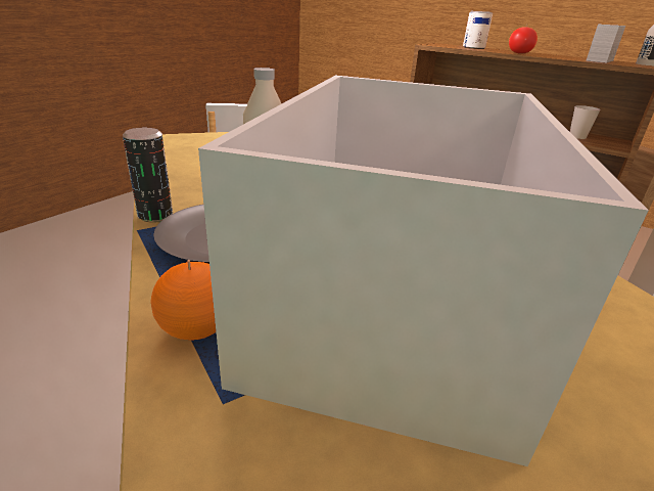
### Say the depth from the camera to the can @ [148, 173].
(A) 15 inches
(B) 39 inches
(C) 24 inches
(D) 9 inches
C

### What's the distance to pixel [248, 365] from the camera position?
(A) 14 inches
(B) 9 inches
A

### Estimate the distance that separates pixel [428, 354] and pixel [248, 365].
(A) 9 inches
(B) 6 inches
B

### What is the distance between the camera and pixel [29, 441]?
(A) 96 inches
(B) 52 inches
B

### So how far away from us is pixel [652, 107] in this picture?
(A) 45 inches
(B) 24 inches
A

